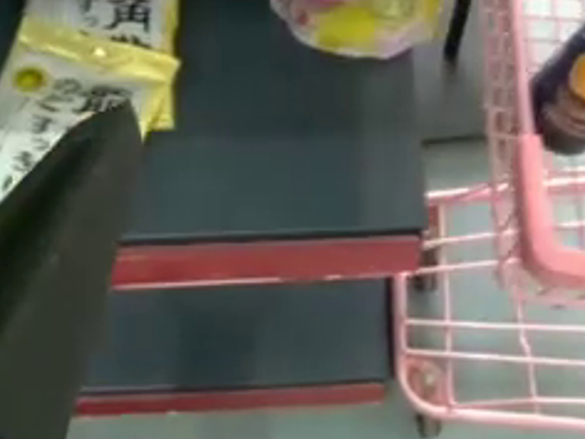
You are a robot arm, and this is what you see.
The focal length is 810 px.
Q1. For this photo, is the surface at [321, 112] or the surface at [489, 373] closer to the camera?
A1. That's the surface at [321, 112].

Q2. Camera distance of the surface at [115, 58] (millimeters)?
A2. Somewhere near 668 millimeters.

Q3. Please tell me the depth of the surface at [410, 333] as seen from the camera. Answer in millimeters.
A3. Roughly 1059 millimeters from the viewpoint.

Q4. Which is further off, the surface at [167, 343] or the surface at [442, 127]?
A4. The surface at [442, 127], I'd say.

